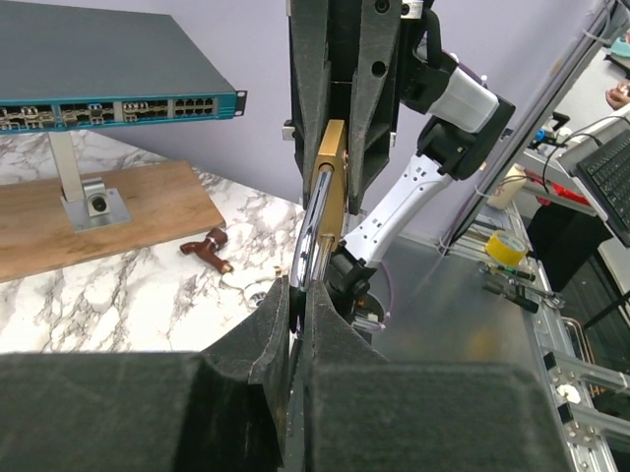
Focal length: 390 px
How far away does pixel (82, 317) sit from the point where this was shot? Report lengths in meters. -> 0.595 m
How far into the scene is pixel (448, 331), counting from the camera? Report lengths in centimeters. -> 78.3 cm
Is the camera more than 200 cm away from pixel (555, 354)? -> no
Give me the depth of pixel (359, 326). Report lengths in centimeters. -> 72.7 cm
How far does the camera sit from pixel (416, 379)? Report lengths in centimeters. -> 3.3 cm
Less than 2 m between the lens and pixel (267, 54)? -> yes
